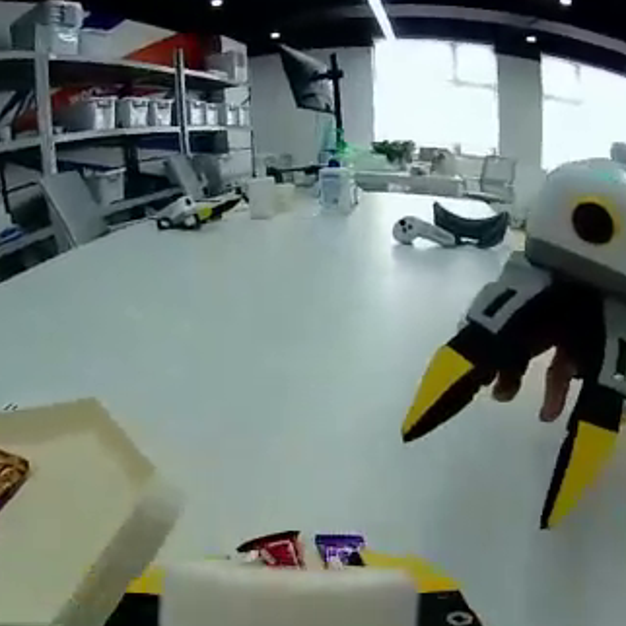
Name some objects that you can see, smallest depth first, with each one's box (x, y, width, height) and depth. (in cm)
purple wrapped candy: [315, 535, 50, 33]; 20.4 cm
white cup: [247, 177, 31, 43]; 106.7 cm
white storage bin: [62, 97, 55, 35]; 203.0 cm
white storage bin: [117, 97, 33, 31]; 227.6 cm
white storage bin: [84, 167, 42, 39]; 243.9 cm
white storage bin: [148, 97, 25, 29]; 257.5 cm
white storage bin: [206, 51, 43, 33]; 342.7 cm
office chair: [467, 156, 50, 48]; 377.8 cm

